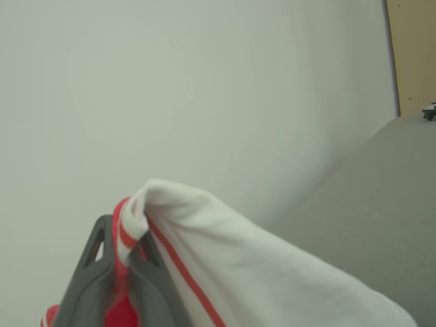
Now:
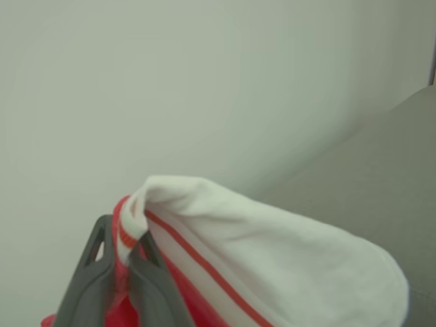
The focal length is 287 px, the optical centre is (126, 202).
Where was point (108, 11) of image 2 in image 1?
[87, 97]
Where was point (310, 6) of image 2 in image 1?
[266, 69]
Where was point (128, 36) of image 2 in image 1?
[107, 115]
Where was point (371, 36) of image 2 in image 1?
[328, 85]
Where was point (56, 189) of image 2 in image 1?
[52, 263]
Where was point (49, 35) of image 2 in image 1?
[36, 124]
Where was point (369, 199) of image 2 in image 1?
[358, 235]
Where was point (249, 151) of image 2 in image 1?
[237, 202]
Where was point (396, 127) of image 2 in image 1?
[371, 162]
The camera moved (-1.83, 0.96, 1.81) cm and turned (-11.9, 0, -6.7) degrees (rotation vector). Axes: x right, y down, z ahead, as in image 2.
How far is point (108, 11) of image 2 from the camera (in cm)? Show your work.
Same point in image 1: (87, 97)
Lens distortion: small
With the camera's turn undone = (87, 97) rotated by (11.9, 0, 6.7) degrees = (100, 18)
Shift in x = 100 - 108 = -8 px, too small to triangulate
Estimated depth ≈ 61.1 cm
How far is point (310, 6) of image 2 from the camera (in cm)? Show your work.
Same point in image 1: (266, 69)
Lens distortion: too large to triangulate
Estimated depth ≈ 86.4 cm
